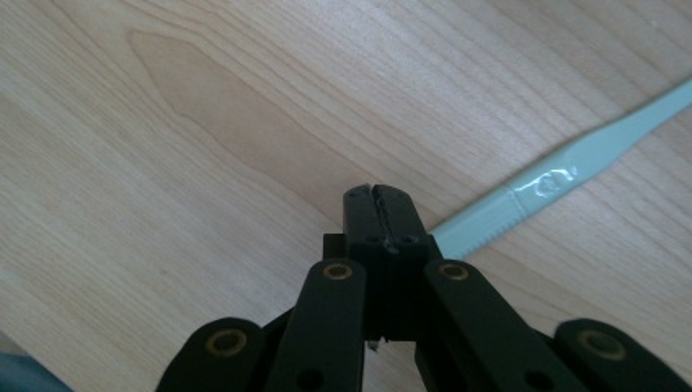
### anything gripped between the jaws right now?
no, nothing

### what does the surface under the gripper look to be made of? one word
wood

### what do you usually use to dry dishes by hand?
a dish towel

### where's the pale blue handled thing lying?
It's lying on the wood-grain surface.

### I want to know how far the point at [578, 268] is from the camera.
~10.9cm.

